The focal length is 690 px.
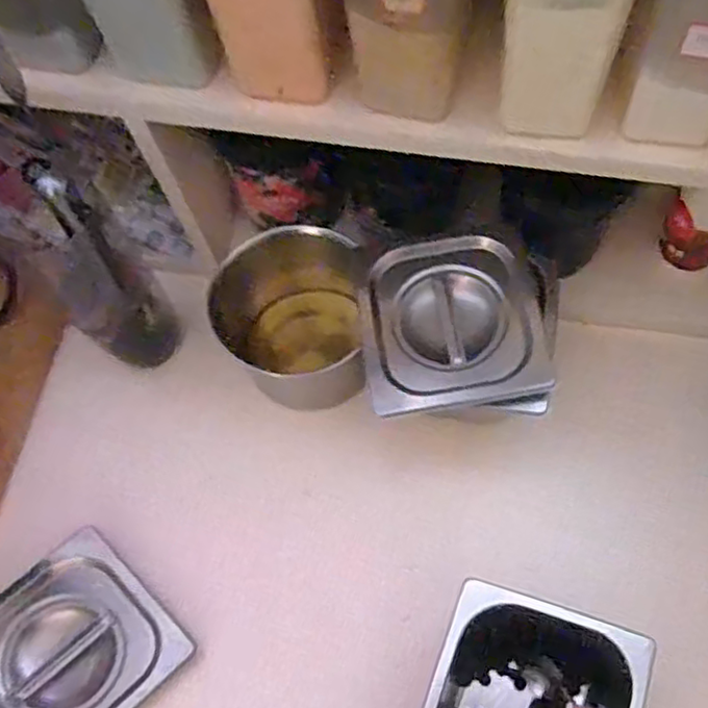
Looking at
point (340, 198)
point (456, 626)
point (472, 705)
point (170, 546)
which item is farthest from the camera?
point (340, 198)

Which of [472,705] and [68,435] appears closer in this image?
[472,705]

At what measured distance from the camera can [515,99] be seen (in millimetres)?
514

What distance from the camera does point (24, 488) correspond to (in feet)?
2.253

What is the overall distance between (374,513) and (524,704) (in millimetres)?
224

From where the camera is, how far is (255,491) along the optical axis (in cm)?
66.1

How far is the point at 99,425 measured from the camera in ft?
2.312

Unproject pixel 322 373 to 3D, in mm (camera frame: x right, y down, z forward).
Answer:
(-28, 21, 678)

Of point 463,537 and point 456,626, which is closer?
point 456,626

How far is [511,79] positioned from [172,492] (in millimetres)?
463

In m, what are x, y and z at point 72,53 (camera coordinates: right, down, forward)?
(-0.195, -0.210, 0.560)

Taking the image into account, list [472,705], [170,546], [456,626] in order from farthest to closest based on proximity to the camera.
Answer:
[170,546], [472,705], [456,626]

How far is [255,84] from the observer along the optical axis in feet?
1.827

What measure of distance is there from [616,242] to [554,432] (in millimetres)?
205

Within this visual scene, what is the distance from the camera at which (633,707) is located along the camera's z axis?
0.462 metres

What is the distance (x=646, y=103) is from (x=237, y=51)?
0.964ft

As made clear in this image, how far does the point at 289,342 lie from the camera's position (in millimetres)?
741

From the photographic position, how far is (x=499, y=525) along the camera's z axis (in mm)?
681

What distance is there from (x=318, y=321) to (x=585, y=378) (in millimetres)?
285

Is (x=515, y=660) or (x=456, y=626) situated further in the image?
(x=515, y=660)

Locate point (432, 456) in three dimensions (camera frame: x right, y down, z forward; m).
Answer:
(0.079, 0.104, 0.676)

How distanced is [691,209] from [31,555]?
0.688 meters

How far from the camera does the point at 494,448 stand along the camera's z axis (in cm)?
67.8
